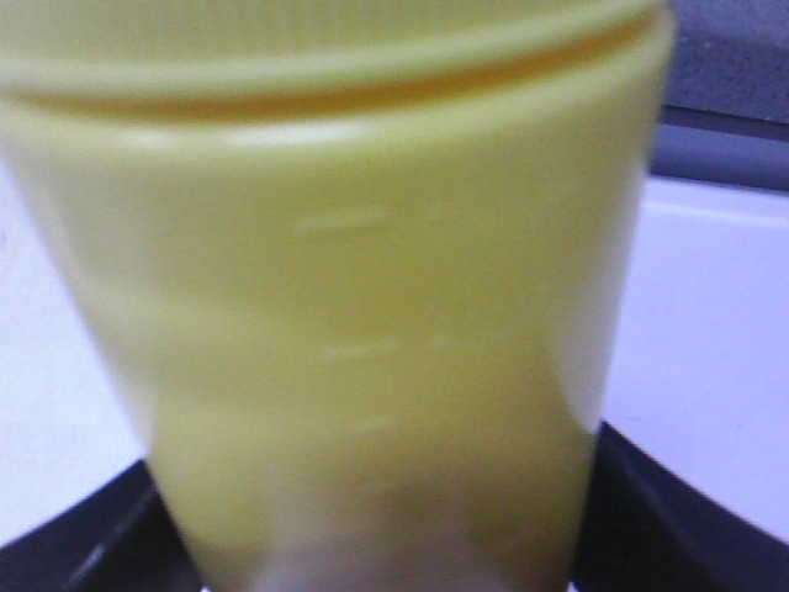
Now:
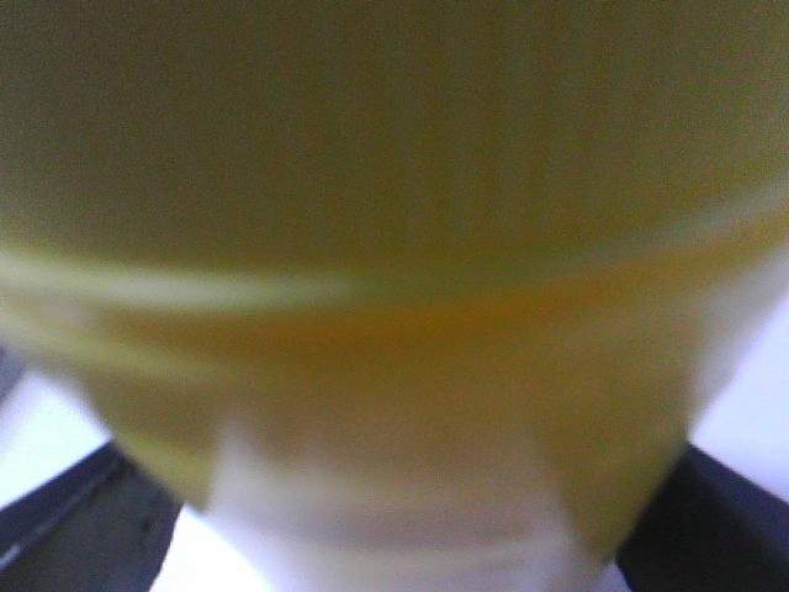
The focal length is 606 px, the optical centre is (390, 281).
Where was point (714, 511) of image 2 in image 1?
on the gripper
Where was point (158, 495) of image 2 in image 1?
on the gripper
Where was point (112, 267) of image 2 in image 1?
out of view
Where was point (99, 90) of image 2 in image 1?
out of view
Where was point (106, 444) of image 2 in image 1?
on the gripper
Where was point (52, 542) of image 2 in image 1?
on the gripper
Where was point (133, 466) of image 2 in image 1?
on the gripper
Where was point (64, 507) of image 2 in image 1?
on the gripper
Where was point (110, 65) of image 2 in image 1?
out of view
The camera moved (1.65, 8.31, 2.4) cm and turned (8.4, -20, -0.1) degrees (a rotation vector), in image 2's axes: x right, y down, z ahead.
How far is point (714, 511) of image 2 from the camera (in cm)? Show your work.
In image 1: it moves with the camera, so can't triangulate
Estimated depth: about 7.9 cm
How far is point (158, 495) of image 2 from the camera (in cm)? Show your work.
In image 1: it moves with the camera, so can't triangulate
Estimated depth: about 10.2 cm
